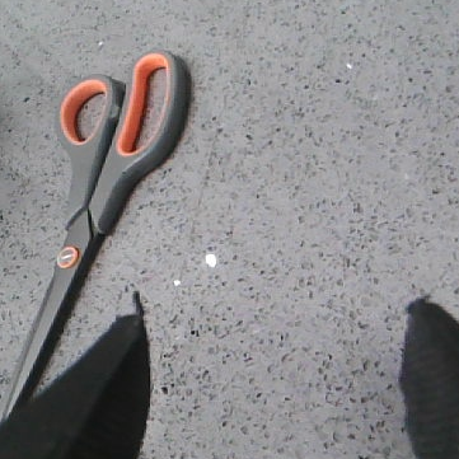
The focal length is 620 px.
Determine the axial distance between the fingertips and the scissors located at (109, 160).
About 196 mm
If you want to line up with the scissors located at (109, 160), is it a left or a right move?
Left
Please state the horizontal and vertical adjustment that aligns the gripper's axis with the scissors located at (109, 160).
Left by 82 mm; down by 26 mm
